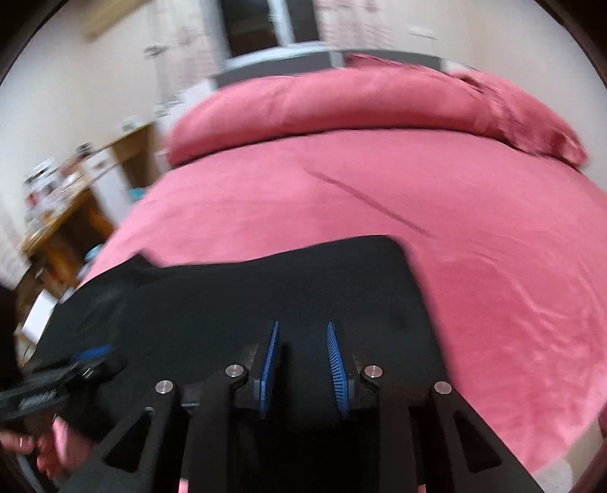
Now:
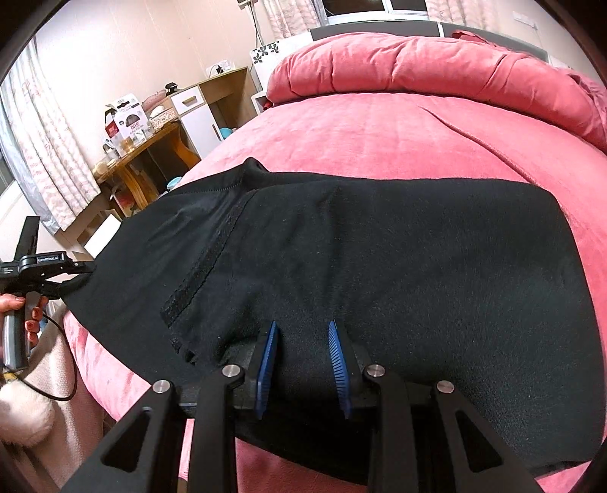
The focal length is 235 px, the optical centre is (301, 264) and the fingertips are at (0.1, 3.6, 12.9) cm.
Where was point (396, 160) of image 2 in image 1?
[257, 230]
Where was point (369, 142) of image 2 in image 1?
[239, 211]
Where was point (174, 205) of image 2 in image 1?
[89, 299]
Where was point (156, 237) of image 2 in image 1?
[81, 328]
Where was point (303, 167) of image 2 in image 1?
[182, 249]
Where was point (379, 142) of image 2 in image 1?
[247, 209]
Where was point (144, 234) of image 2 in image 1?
[72, 325]
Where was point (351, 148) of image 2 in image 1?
[223, 221]
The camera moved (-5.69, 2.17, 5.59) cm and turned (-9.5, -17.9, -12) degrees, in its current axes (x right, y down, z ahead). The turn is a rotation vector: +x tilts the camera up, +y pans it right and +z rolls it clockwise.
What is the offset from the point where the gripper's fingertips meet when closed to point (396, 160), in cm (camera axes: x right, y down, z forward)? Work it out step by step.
Same point in image 1: (257, 230)
Lens distortion: too large to triangulate
Depth ≈ 22.7 cm
Right of the camera ≈ 10.6 cm
Down from the camera ≈ -11.6 cm
From the fingertips = (right, down, depth) - fingertips = (10.6, -11.6, 22.7) - (0.1, 3.6, 12.9) = (10.5, -15.2, 9.8) cm
Between the fingers? no
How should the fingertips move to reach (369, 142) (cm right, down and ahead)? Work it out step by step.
Same point in image 1: (239, 211)
Lens distortion: too large to triangulate
Depth ≈ 27.1 cm
Right of the camera ≈ 9.0 cm
Down from the camera ≈ -16.2 cm
From the fingertips = (right, down, depth) - fingertips = (9.0, -16.2, 27.1) - (0.1, 3.6, 12.9) = (8.9, -19.8, 14.2) cm
Between the fingers? no
